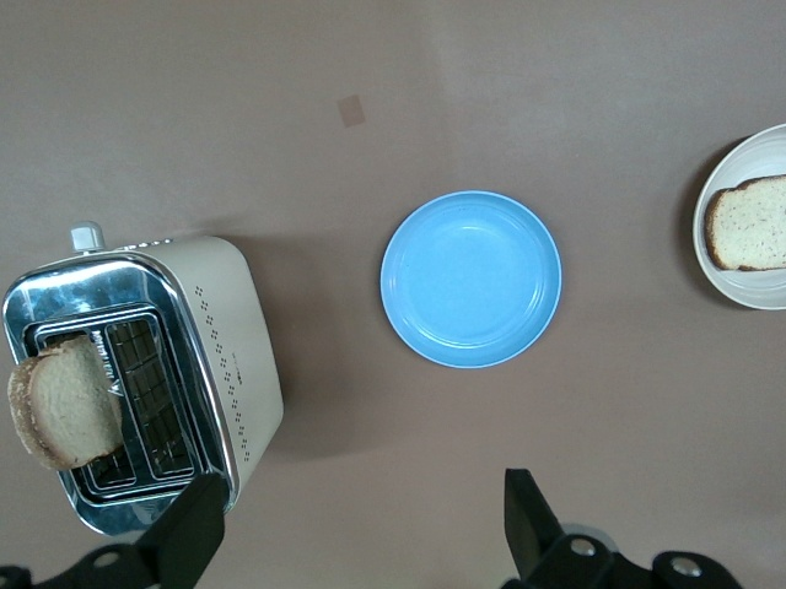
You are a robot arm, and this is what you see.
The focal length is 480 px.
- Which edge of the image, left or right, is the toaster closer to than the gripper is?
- left
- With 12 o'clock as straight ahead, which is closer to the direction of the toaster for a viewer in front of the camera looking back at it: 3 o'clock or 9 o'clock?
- 3 o'clock
